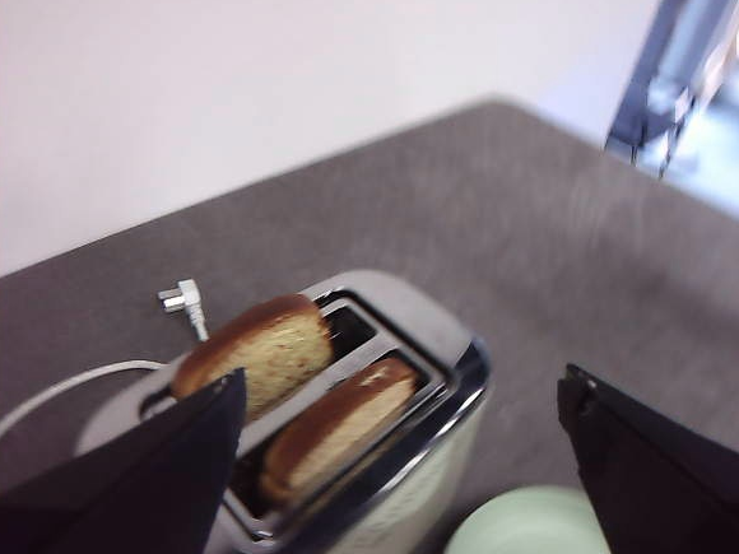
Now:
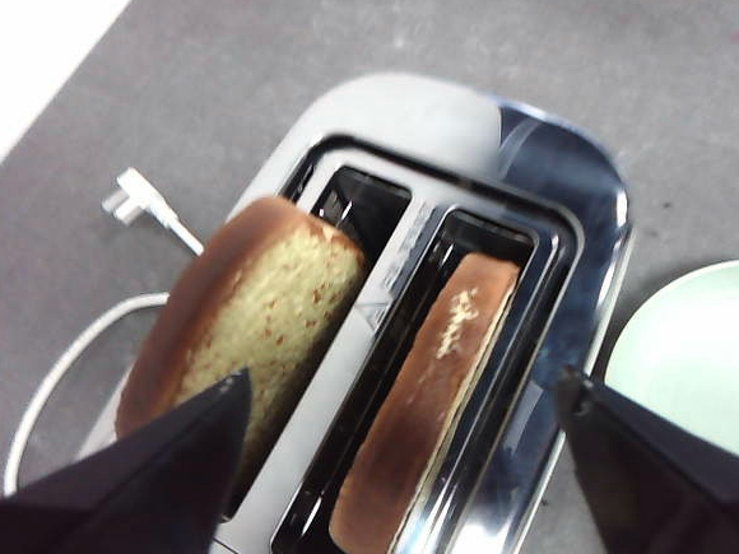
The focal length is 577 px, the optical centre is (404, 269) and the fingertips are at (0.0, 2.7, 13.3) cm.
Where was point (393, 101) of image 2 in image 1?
[386, 288]
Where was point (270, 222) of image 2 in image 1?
[304, 306]
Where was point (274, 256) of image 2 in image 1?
[297, 321]
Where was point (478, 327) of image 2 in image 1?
[385, 382]
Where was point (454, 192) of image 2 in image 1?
[399, 342]
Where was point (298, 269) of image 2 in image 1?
[303, 338]
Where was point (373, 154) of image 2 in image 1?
[364, 309]
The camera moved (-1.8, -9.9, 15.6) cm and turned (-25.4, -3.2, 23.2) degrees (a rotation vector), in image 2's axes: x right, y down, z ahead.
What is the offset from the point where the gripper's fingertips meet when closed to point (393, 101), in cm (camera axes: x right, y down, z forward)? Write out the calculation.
In image 1: (386, 288)
Lens distortion: small
Corrected for the turn = (386, 288) rotated by (25.4, 3.2, -23.2) degrees = (373, 25)
Shift in y = 25 - 101 = -76 px
Pixels from centre = 25 - 269 = -244 px
Depth = (focal length · move down - pixels from centre · move ahead) / shift = (577 · (-9.9) - (-244) · 15.6) / (-76) = (-5712.3 - (-3806.4)) / (-76) = -1905.9 / (-76) = 25.1 cm
Right of the camera = (x - centre x) · depth / focal length = (393 - 404) · 25.1 / 577 = -0.5 cm
Down from the camera = (y - centre y) · depth / focal length = (101 - 269) · 25.1 / 577 = -7.3 cm
From the fingertips = (right, down, depth) - fingertips = (-0.5, -7.3, 25.1) - (0.0, 2.7, 13.3) = (-0.5, -10.0, 11.8) cm
Would the fingertips close on that exact spot? no
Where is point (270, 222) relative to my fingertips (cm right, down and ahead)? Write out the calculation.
In image 1: (304, 306)
Lens distortion: small
Corrected for the turn = (304, 306) rotated by (25.4, 3.2, -23.2) degrees = (302, 81)
Shift in y = 81 - 222 = -141 px
Pixels from centre = 81 - 269 = -188 px
Depth = (focal length · move down - pixels from centre · move ahead) / shift = (577 · (-9.9) - (-188) · 15.6) / (-141) = (-5712.3 - (-2932.8)) / (-141) = -2779.5 / (-141) = 19.7 cm
Right of the camera = (x - centre x) · depth / focal length = (270 - 404) · 19.7 / 577 = -4.6 cm
Down from the camera = (y - centre y) · depth / focal length = (222 - 269) · 19.7 / 577 = -1.6 cm
From the fingertips = (right, down, depth) - fingertips = (-4.6, -1.6, 19.7) - (0.0, 2.7, 13.3) = (-4.6, -4.3, 6.4) cm
Would the fingertips close on that exact spot? no
